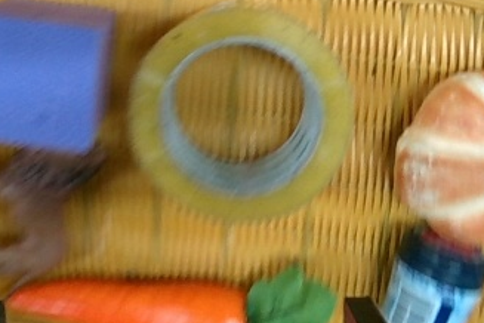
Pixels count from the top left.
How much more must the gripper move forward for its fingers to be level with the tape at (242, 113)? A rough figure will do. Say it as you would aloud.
one hundred seventy-seven millimetres
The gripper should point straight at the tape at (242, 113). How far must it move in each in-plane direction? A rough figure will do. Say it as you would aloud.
twenty-eight millimetres to the right, thirty-one millimetres up
